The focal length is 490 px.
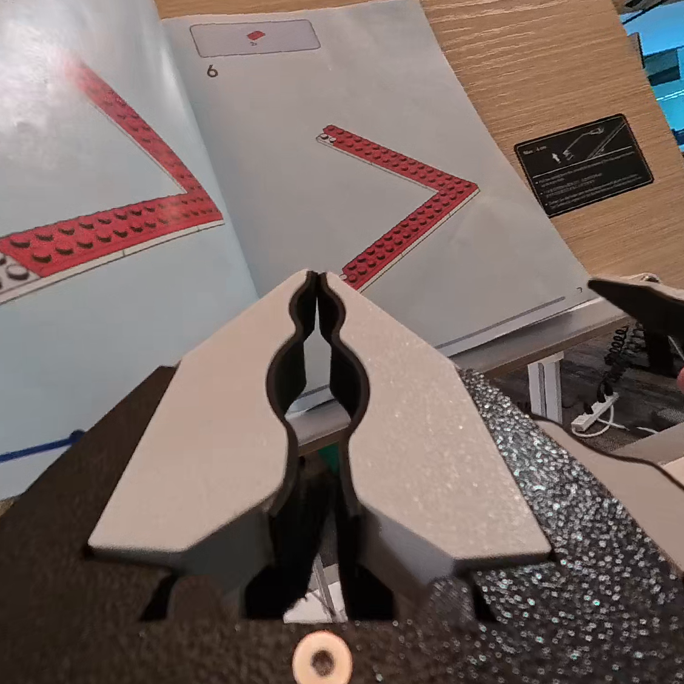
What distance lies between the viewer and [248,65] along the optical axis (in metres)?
0.198

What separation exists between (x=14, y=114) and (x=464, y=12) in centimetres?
22.8

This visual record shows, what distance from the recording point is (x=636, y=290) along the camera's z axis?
173 mm

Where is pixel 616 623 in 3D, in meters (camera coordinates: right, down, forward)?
(0.032, 0.032, 0.060)

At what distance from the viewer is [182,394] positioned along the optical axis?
88 millimetres

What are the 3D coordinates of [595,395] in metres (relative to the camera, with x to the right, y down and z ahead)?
(0.992, 0.201, 2.007)

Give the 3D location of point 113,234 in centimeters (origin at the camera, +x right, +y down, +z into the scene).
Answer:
(-5.2, -2.5, 10.7)

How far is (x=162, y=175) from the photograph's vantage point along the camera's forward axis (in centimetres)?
13.1

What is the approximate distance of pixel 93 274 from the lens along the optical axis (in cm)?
9.9

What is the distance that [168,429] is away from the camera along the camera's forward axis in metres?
0.081

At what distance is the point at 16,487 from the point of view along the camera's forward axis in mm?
80

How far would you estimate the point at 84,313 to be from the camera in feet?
0.313

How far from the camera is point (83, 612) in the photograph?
0.057m
